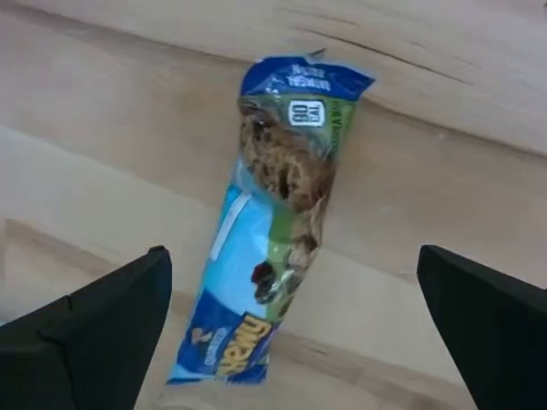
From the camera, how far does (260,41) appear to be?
12.0 cm

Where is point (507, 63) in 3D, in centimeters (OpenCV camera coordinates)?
(6.7, -4.0, 10.5)

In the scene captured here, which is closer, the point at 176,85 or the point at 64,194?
the point at 176,85

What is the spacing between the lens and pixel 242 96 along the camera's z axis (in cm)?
10.2

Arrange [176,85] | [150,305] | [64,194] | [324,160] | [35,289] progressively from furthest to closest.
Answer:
1. [35,289]
2. [64,194]
3. [176,85]
4. [324,160]
5. [150,305]

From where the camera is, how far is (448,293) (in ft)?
0.310

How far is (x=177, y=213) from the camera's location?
0.150m

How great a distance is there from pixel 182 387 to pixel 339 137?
14.6 cm

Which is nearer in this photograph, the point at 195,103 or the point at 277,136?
the point at 277,136

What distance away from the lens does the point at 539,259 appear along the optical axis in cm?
12.1

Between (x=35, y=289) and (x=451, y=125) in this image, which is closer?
(x=451, y=125)

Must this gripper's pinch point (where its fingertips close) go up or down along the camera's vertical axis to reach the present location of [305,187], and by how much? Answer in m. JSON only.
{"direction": "up", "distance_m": 0.023}

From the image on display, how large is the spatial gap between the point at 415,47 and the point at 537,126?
0.140 ft

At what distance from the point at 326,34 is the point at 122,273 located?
9.1cm

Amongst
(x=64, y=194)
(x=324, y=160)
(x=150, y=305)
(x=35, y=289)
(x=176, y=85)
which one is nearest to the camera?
(x=150, y=305)

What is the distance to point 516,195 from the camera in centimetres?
11.6

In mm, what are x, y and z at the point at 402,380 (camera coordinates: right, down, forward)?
(52, 71, 149)

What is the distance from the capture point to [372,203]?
129 mm

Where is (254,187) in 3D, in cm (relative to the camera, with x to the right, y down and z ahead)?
(-0.6, -0.6, 11.9)

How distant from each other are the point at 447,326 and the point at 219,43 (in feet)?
0.360

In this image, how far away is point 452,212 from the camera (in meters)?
0.123

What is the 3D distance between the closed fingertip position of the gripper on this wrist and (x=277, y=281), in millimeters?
19

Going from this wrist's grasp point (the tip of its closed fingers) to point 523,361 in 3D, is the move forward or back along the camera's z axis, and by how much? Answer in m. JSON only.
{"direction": "back", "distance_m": 0.037}

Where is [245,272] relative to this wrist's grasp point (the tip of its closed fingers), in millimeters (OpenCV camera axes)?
(-19, 5, 16)

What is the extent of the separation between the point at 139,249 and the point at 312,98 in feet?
0.336

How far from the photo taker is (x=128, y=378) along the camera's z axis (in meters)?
0.079
